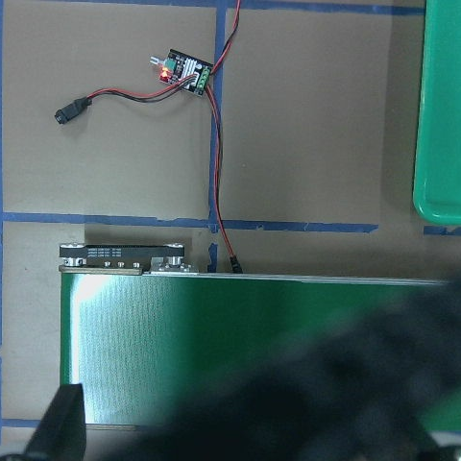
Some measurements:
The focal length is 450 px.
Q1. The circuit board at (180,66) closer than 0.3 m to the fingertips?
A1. no

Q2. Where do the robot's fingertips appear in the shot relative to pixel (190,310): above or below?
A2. below

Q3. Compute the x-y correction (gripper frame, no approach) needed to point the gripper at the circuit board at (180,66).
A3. 0.016 m to the left and 0.198 m up

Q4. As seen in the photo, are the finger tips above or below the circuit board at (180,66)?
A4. below

